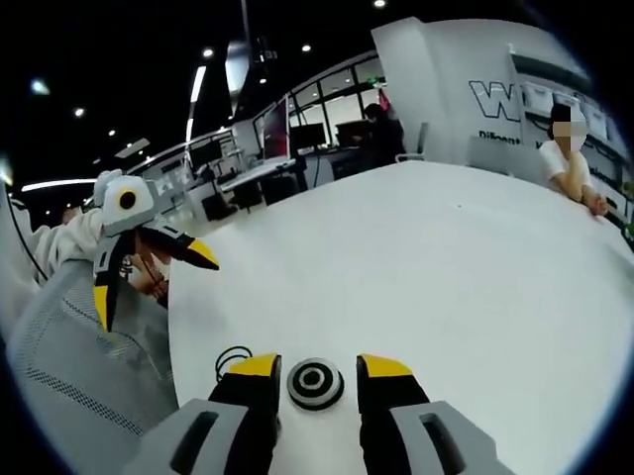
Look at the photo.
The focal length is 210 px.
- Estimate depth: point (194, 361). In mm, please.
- 181 millimeters
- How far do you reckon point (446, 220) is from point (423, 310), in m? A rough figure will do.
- 0.23 meters
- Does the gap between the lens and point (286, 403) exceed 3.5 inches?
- yes
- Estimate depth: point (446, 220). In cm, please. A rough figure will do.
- 34 centimeters
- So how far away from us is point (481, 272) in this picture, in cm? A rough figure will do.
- 21 centimeters
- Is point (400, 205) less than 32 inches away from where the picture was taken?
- yes
